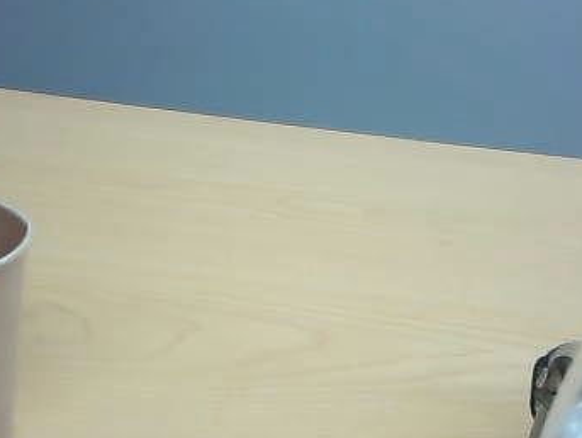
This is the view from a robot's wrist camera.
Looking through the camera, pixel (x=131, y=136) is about 67.0cm away.
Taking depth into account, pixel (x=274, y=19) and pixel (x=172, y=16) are 9.1cm apart.
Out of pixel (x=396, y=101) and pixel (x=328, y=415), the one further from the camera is pixel (x=396, y=101).
